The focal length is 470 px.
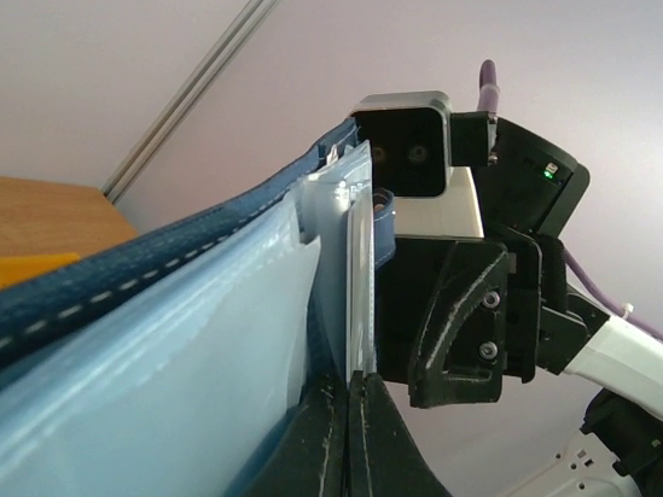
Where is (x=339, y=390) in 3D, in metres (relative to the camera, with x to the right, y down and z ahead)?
(0.002, 0.026, 0.088)

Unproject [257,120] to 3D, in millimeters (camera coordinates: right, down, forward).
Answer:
(-134, -234, 857)

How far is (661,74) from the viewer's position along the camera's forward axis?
2.267 ft

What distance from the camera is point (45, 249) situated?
657mm

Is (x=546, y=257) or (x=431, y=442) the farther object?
(x=431, y=442)

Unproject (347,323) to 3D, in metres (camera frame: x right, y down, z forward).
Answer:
(0.003, 0.016, 0.102)

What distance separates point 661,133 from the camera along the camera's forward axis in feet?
2.274

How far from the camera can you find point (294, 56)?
835 millimetres

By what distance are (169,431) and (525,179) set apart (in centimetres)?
24.6

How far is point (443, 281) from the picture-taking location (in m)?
0.175

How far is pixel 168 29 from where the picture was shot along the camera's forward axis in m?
0.746

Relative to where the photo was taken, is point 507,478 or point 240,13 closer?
point 507,478

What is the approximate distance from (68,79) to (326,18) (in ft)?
1.404

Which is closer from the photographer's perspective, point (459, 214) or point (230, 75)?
point (459, 214)

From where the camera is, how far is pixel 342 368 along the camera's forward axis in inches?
3.98

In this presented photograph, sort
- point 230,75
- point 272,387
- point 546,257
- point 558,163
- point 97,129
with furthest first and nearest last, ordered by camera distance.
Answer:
1. point 230,75
2. point 97,129
3. point 546,257
4. point 558,163
5. point 272,387

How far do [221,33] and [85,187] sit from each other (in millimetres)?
374

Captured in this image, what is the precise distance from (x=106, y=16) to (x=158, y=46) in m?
0.114

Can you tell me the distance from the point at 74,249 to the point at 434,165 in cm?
65.9

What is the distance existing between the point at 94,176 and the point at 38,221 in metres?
0.201

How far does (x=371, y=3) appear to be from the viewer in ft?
2.616

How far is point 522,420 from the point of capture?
759mm

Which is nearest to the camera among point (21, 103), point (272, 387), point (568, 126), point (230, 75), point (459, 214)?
point (272, 387)
